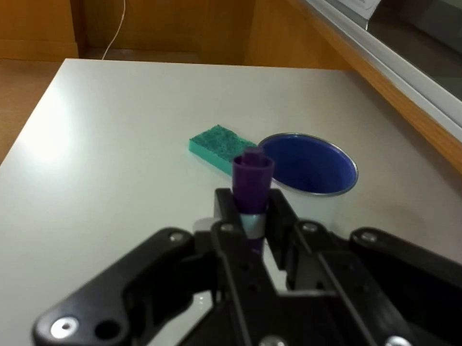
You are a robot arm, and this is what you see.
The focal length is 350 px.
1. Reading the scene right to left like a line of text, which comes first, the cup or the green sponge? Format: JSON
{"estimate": "the cup"}
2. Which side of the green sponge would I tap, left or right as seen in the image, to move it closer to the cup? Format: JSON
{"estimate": "left"}
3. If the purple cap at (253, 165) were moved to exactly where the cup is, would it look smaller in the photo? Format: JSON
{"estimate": "yes"}
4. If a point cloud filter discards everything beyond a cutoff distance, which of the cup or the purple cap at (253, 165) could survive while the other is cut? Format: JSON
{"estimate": "the purple cap"}
